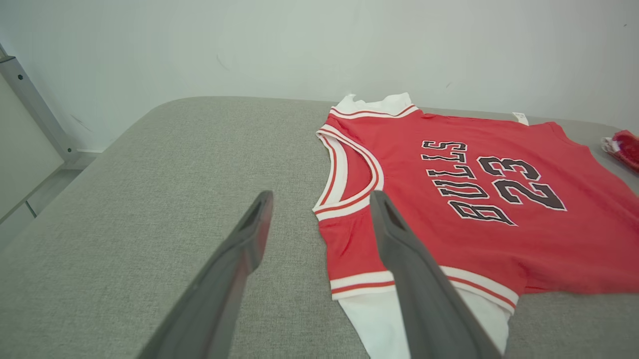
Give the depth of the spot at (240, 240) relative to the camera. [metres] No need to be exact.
Roughly 0.08 metres from the viewpoint.
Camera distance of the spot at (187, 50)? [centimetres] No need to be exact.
55 centimetres.
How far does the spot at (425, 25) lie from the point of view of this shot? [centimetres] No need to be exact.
Approximately 52 centimetres.
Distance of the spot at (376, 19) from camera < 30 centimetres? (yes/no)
No.
